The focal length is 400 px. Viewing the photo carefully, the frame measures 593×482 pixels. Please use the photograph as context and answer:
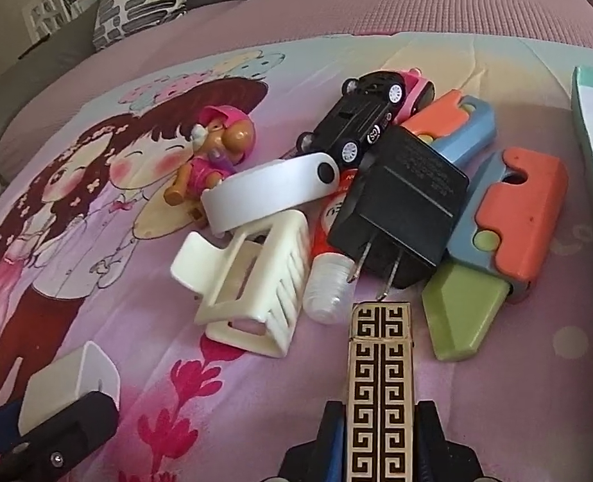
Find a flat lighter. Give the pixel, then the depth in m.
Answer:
[381,422], 0.100 m

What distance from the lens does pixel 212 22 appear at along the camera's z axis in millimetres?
658

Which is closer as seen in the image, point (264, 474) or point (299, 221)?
point (264, 474)

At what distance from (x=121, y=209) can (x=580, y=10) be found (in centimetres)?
59.0

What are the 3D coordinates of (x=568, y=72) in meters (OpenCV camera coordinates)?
(0.190, -0.137, 0.224)

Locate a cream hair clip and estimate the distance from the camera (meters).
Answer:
(253, 287), 0.133 meters

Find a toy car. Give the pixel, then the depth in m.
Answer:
(362, 117), 0.192 m

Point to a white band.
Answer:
(272, 191)

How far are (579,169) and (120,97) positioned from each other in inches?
19.10

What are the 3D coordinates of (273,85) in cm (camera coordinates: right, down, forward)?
(-2.3, -12.7, 30.6)

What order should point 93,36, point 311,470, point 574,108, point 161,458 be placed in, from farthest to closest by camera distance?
1. point 93,36
2. point 574,108
3. point 161,458
4. point 311,470

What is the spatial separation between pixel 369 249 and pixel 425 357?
0.043 metres

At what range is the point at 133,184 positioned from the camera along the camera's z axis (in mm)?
278

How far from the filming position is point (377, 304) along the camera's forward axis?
0.130 m

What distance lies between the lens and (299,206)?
0.161 m

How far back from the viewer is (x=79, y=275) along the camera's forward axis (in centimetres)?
22.8

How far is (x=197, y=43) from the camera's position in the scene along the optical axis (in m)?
0.564

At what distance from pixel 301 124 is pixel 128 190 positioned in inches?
5.30

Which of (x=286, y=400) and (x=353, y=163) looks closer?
(x=286, y=400)

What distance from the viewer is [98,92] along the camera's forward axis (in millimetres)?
694

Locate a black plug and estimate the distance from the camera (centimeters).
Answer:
(403,204), 13.4 centimeters

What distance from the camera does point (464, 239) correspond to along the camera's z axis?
137 millimetres
